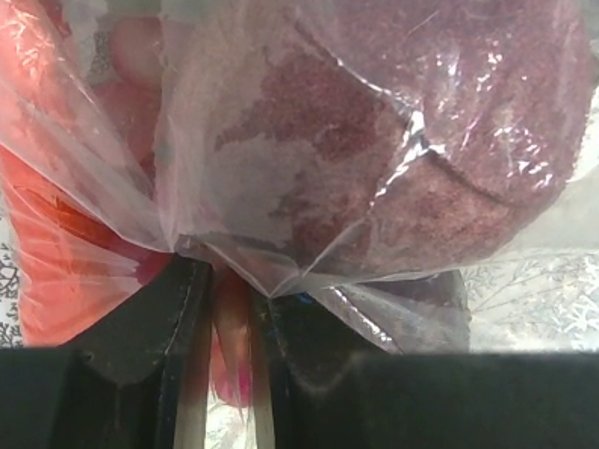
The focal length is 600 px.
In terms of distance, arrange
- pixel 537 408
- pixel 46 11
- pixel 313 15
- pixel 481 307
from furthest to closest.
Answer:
pixel 481 307, pixel 46 11, pixel 313 15, pixel 537 408

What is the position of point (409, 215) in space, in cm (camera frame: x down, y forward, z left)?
(-0.2, 9.6, -1.7)

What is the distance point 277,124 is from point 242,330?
4.7 cm

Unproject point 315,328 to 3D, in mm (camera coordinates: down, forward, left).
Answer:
(15, 89, -2)

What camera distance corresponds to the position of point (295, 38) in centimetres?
8.8

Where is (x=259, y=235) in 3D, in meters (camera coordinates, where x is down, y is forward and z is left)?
(0.002, 0.100, 0.007)

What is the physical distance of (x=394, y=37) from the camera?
89 millimetres

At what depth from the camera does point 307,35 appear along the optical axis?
87 millimetres

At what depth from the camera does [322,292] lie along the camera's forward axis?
107 millimetres

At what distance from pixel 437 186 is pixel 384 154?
1.0 cm

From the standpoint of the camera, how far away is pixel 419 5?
0.296 ft

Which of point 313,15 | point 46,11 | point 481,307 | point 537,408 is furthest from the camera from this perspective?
point 481,307

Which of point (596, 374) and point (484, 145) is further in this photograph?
point (484, 145)

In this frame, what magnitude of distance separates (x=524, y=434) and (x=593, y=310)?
0.888 ft

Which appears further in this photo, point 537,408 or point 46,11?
point 46,11

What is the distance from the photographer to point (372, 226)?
96 millimetres

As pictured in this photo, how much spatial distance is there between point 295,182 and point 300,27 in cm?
2.4

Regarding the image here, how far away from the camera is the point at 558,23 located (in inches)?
3.71

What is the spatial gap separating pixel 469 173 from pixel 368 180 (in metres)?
0.016

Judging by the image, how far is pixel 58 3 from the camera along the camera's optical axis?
0.355ft

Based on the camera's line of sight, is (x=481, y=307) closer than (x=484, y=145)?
No

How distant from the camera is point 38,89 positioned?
0.110 m

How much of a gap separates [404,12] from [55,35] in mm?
66
